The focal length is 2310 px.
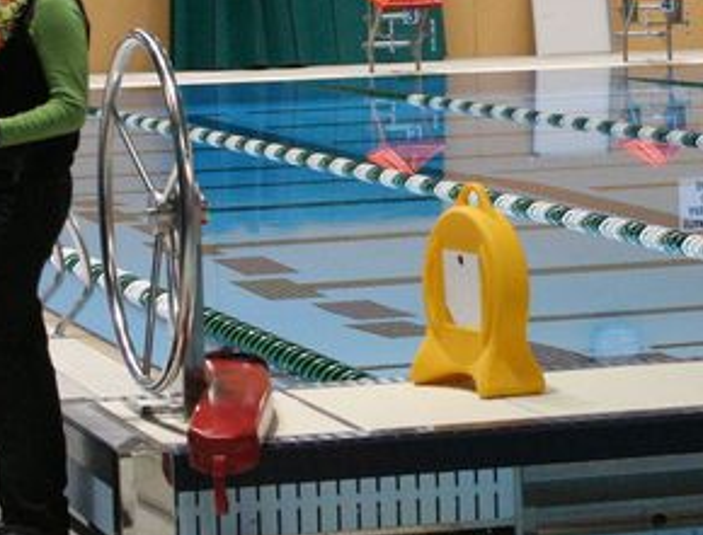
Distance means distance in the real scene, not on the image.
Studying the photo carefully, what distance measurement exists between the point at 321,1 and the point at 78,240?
15.0 metres

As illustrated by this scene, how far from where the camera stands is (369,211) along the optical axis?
11.0m

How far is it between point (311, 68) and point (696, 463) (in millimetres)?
16749

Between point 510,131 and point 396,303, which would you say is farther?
point 510,131

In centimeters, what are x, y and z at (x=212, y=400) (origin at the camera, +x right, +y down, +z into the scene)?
(-27, 26, 453)

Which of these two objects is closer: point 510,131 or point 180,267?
point 180,267

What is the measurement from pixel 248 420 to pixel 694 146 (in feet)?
30.7

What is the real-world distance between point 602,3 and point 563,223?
13.2 m

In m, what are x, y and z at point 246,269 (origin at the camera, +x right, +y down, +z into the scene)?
(-0.42, 0.01, 9.26)

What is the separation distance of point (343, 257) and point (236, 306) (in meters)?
1.26

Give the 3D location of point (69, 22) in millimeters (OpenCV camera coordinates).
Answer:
(-542, -470, 4407)

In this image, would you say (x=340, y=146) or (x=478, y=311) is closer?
(x=478, y=311)

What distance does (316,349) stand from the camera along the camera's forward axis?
7375 mm

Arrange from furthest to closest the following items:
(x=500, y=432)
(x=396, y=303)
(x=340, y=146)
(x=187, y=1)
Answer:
(x=187, y=1), (x=340, y=146), (x=396, y=303), (x=500, y=432)

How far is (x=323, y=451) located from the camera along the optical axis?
4.48m

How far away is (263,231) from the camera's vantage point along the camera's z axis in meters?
10.5

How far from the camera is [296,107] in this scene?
17149mm

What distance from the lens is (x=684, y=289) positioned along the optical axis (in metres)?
8.46

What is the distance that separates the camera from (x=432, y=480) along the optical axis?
4.59m

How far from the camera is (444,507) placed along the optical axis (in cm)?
460

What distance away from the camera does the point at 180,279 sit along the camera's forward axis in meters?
4.62

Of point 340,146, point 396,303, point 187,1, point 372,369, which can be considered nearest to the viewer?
point 372,369

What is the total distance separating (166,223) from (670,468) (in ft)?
3.81
